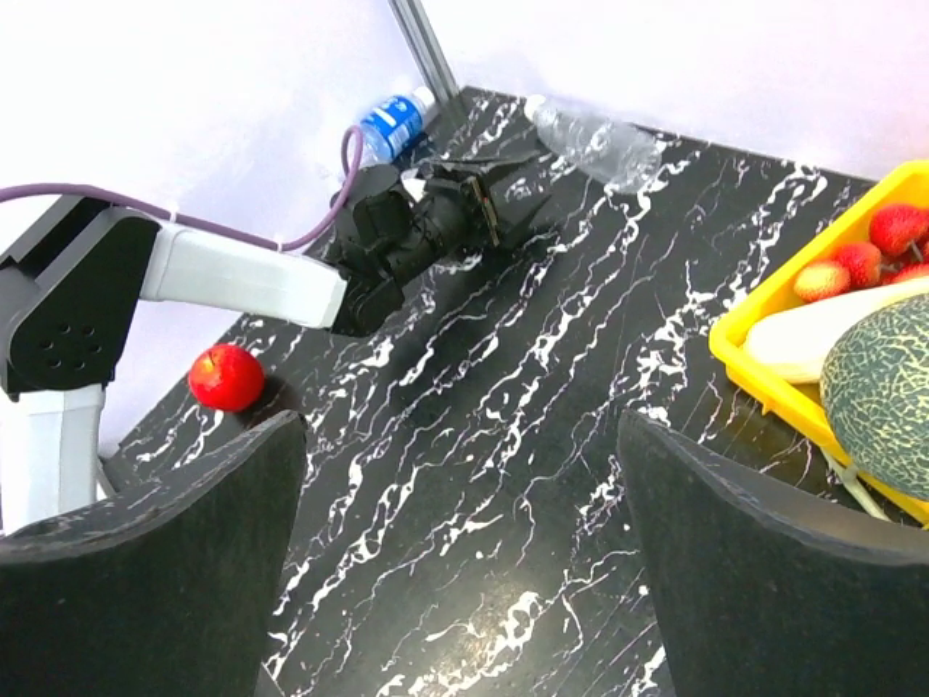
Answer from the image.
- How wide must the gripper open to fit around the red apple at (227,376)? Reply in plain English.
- Close to 0.079 meters.
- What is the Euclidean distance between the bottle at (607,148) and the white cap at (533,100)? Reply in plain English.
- ~0.125 meters
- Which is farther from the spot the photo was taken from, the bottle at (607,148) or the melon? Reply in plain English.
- The bottle, by depth.
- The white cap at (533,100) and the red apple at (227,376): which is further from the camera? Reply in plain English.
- It's the white cap.
